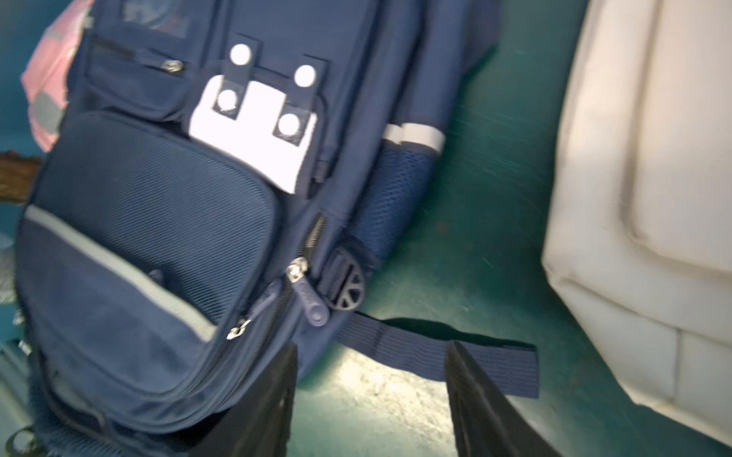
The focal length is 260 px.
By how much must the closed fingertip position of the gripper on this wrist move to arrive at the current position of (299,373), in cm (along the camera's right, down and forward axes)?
(-4.8, 4.3, 7.7)

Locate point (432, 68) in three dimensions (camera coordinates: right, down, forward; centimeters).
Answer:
(4.4, -9.2, 16.3)

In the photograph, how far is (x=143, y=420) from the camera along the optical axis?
0.17 metres

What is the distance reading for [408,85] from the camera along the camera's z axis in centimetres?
16.7

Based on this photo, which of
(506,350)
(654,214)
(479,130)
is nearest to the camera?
(654,214)

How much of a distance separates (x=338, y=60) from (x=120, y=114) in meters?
0.20

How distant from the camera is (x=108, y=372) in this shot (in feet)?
0.57

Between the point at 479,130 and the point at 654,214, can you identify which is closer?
the point at 654,214

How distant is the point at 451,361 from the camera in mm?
95

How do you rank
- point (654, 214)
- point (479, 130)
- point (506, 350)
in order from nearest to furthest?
point (654, 214) → point (506, 350) → point (479, 130)

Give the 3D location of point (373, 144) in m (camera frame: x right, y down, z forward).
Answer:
(0.006, -0.047, 0.164)

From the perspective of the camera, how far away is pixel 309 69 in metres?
0.17

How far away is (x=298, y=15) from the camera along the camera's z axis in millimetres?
180

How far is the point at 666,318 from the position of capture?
0.373ft

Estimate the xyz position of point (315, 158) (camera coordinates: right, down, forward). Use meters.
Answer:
(-0.031, -0.039, 0.167)

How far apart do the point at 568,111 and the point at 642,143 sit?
36 millimetres

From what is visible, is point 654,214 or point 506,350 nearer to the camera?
point 654,214

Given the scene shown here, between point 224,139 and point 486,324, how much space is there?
0.21m

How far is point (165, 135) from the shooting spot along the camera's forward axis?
0.657 feet

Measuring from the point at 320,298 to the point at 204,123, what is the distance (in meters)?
0.15

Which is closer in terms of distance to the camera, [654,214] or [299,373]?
[654,214]

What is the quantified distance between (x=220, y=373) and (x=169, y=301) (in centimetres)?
5.6

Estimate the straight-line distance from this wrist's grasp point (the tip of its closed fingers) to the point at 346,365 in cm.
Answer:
11.1

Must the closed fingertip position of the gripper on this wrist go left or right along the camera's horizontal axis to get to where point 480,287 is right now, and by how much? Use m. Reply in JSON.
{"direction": "right", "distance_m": 0.071}

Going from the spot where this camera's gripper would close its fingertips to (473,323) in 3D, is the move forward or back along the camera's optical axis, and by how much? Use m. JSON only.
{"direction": "forward", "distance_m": 0.071}

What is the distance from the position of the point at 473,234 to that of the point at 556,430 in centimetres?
11.0

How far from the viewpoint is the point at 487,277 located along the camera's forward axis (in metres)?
0.17
